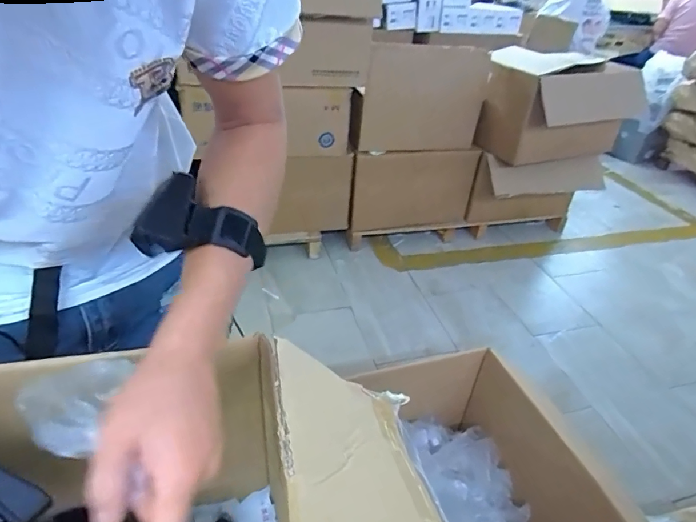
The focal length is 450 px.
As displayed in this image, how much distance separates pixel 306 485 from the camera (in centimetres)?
29.9

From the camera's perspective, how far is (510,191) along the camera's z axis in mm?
1831

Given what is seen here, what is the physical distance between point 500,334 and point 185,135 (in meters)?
1.33

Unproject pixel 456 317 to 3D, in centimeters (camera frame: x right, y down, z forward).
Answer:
(39.8, 20.6, 163.6)

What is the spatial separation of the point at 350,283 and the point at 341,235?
11.35 inches

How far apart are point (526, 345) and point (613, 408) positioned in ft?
1.01

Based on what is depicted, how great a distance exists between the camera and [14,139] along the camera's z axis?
0.28 m

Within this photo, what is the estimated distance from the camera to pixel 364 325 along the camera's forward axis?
1592 millimetres

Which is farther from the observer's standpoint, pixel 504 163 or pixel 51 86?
pixel 504 163

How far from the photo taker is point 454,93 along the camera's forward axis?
188.7cm

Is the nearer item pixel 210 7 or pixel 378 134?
pixel 210 7

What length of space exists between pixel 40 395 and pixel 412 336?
1.33 meters

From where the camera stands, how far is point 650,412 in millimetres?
1348

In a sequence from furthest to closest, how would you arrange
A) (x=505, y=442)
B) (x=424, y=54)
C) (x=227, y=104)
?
(x=424, y=54), (x=505, y=442), (x=227, y=104)

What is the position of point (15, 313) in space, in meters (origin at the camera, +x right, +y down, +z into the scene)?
(-0.322, 0.051, 0.432)

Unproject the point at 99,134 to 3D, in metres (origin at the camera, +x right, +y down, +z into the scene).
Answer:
(-0.159, -0.081, 0.287)

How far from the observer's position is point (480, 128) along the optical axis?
73.67 inches

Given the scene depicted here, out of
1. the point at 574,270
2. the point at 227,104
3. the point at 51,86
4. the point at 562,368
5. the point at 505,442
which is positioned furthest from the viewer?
the point at 574,270

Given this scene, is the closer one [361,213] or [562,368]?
[562,368]

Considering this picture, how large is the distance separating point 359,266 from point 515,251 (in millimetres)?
825

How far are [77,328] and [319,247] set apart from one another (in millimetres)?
1437

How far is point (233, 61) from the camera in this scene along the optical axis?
315 millimetres

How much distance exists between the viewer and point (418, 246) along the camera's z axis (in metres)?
2.02
